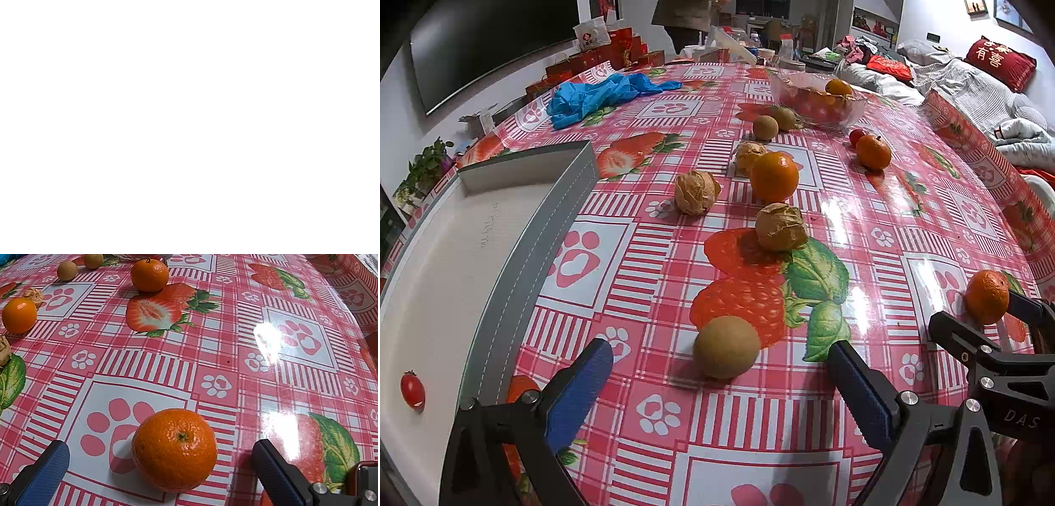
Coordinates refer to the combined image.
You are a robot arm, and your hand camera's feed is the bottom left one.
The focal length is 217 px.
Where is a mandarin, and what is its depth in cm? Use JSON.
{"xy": [174, 449], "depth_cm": 8.2}
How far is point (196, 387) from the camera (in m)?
0.14
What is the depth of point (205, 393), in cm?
13.6
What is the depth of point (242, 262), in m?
0.26
